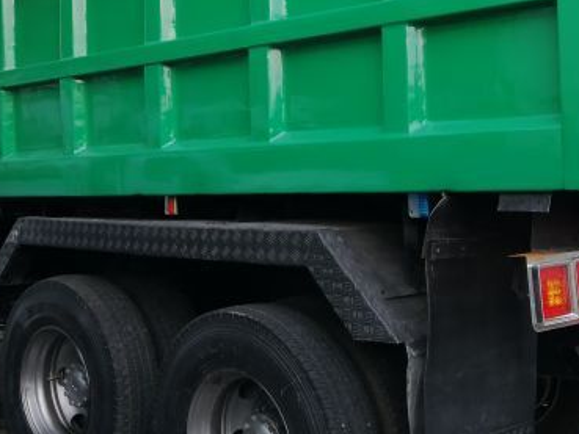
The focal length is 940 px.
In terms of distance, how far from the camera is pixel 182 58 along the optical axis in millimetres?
3498

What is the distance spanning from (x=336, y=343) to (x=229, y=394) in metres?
0.54

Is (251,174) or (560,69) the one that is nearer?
(560,69)

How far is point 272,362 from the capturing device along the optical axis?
119 inches

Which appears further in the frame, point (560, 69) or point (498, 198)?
point (498, 198)

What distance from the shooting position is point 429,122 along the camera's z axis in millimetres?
2787

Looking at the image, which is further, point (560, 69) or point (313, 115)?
point (313, 115)

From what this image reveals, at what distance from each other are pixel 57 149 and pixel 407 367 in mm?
2013

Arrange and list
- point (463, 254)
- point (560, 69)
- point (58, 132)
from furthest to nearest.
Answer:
point (58, 132)
point (463, 254)
point (560, 69)

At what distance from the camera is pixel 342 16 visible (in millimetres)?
2934

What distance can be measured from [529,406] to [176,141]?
5.27 feet

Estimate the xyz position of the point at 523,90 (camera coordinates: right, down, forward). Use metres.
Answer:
(0.64, -0.35, 2.56)

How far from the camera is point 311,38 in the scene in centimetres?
305

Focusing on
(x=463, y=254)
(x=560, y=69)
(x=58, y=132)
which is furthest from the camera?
(x=58, y=132)

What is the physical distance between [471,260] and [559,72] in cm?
70

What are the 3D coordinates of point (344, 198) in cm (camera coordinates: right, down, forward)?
(20, -7, 343)

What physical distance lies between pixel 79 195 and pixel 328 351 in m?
1.56

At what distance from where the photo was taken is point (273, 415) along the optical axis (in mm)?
3262

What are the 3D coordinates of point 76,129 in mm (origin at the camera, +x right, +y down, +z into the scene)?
(-921, -380, 4012)

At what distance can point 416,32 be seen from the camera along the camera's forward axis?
279cm

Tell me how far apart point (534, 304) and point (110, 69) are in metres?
2.06

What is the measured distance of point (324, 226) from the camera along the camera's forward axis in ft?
10.0

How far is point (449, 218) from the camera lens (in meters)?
2.82
